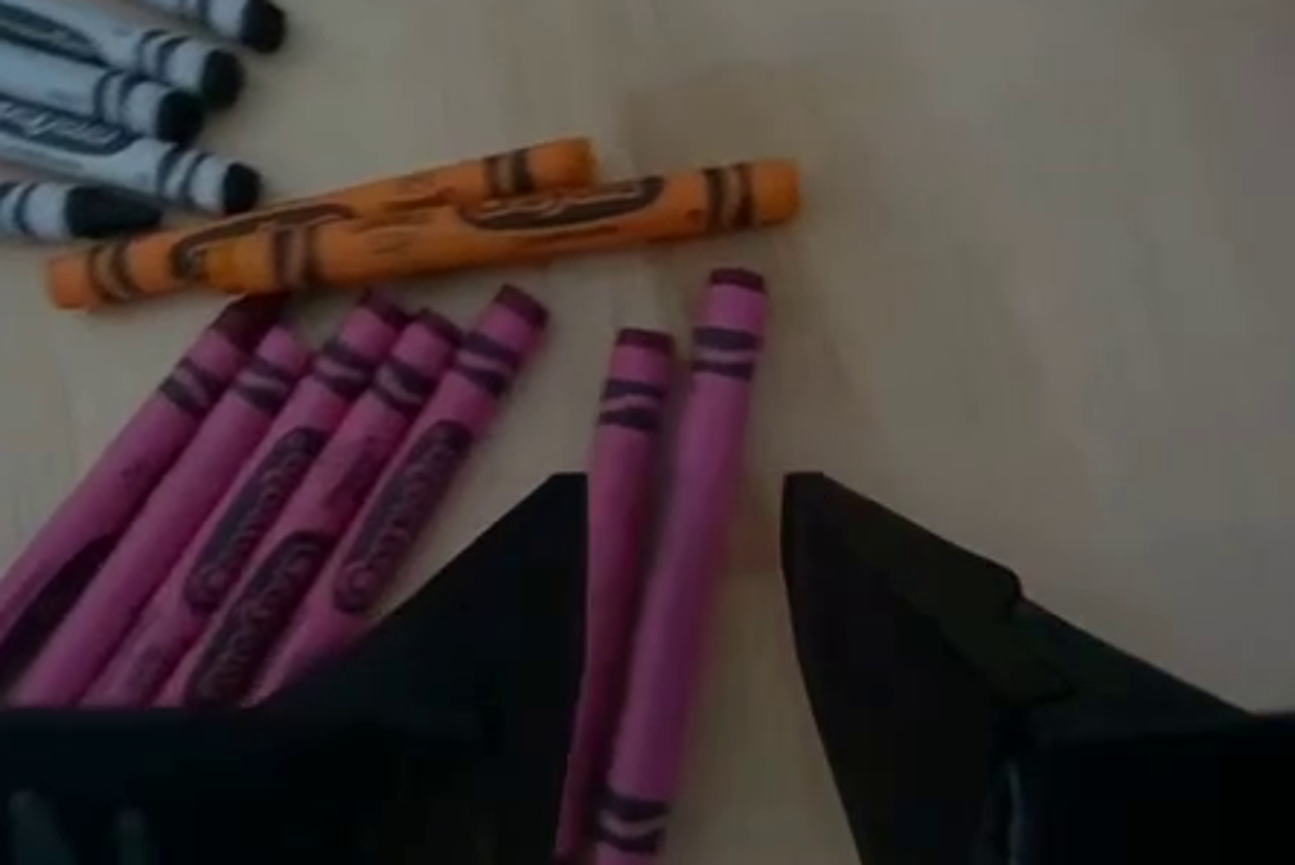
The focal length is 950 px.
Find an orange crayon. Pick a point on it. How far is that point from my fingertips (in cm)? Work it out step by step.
Where the fingertips would meet: at (708, 520), depth ≈ 11.0 cm
Orange crayon: at (720, 199), depth ≈ 13.4 cm
Ahead = object depth − fingertip depth = 13.4 − 11.0 = 2.4 cm
Right of the fingertips ≈ 0.4 cm
Down from the fingertips ≈ -4.1 cm
Straight-line distance = √(ahead² + right² + down²) = √(2.4² + 0.4² + (-4.1)²) = 4.8 cm
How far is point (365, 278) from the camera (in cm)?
13.5
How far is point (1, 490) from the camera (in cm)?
14.1
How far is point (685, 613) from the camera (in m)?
0.12
